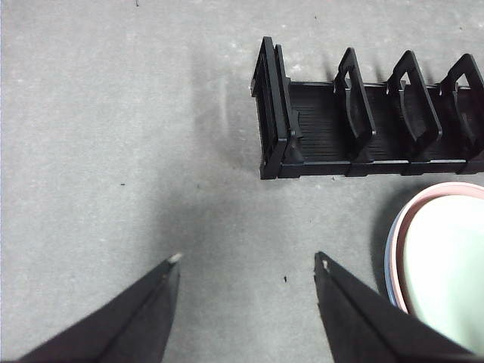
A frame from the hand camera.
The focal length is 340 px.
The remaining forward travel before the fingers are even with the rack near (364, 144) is 220 millimeters.
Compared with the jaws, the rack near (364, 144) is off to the right.
